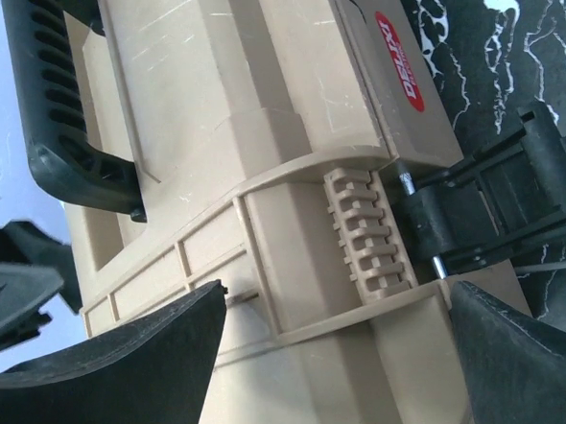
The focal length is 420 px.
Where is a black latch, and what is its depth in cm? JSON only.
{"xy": [453, 227], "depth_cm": 15.7}
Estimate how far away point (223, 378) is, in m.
0.169
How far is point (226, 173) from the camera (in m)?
0.160
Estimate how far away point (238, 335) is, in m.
0.159
